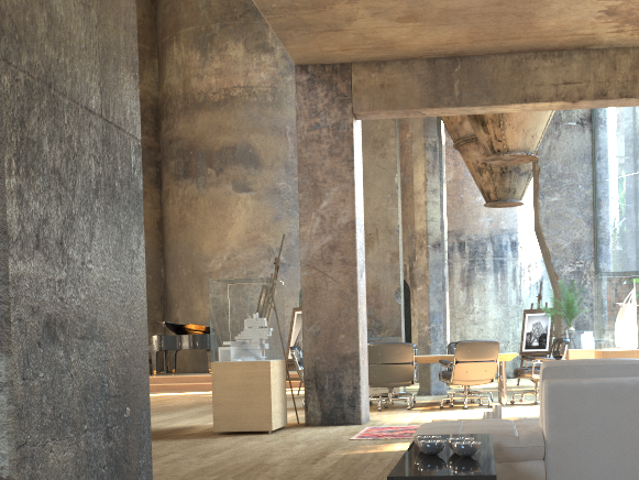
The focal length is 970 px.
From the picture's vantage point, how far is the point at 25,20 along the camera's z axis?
9.90 feet

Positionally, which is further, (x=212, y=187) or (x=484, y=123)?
(x=212, y=187)

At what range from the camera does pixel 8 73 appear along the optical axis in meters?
2.88

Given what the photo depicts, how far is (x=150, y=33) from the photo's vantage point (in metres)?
27.1

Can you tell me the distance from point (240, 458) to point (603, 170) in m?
20.8

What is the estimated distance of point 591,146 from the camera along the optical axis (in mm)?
16451

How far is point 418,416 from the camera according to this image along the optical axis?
11150mm

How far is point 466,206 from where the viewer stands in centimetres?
2365

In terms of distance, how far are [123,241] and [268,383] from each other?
19.6 feet

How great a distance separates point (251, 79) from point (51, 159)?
22.1 m

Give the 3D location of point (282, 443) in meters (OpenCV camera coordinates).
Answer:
(-0.33, 1.78, 8.42)

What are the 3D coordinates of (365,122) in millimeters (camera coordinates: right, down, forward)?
(840, -2055, 17658)

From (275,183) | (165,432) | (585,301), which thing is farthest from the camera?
(275,183)

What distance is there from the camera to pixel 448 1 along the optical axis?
8.85 m

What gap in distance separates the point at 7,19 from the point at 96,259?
2.77ft

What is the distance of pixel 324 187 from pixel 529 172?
9711 mm

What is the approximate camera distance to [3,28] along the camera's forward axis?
288 centimetres

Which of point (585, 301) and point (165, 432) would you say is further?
point (585, 301)

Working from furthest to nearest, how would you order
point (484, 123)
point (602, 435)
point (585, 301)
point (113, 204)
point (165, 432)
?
point (585, 301), point (484, 123), point (165, 432), point (602, 435), point (113, 204)

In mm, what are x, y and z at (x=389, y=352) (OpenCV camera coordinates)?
(899, 1437, 12282)

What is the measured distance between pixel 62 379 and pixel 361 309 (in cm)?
762

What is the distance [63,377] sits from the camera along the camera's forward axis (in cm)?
306
